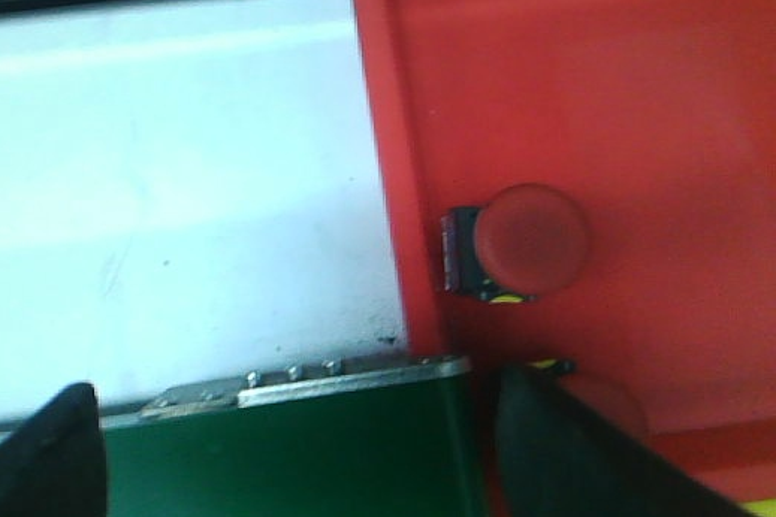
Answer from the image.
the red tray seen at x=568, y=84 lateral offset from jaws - Right 11.6cm
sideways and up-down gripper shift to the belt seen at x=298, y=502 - Left 0.2cm; down 9.5cm
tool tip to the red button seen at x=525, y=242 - 14.7cm
